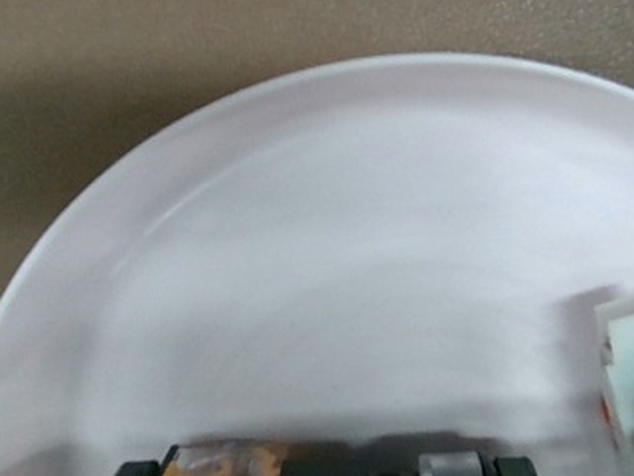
Find the depth of the spot at pixel [484, 348]. A rough figure will do. ~15 centimeters
Please tell me the depth of the pink plate located at [390, 230] as seen from the camera. A rough figure will do. ~15 centimeters
If I'm looking through this camera, how far away is the spot at pixel [348, 107]? A rough figure will do. ~14 centimeters
The spot at pixel [409, 279] — depth? A rough figure will do. ~15 centimeters
Find the distance between the spot at pixel [354, 378] and the camera. A rough figure will do. ~16 centimeters
How much is the distance from the spot at pixel [218, 149] to the pink plate located at [390, 230]? A rough figure will do. ~4 centimeters
Work out how far the spot at pixel [461, 283] is from the camera's viewpoint. A rough figure will do. ~15 centimeters
Q: distance between the spot at pixel [354, 378] and the spot at pixel [348, 107]? A rough figure will do. ~6 centimeters
